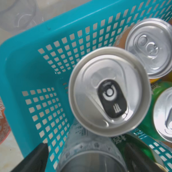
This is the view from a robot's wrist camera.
the tall silver-white can near column 109, row 89 vertical displacement from end effector boresight, wrist camera (cm) ... up by 6.0
the tall silver-white can near column 109, row 89 L-R distance from jaws (cm) ... right by 1.7
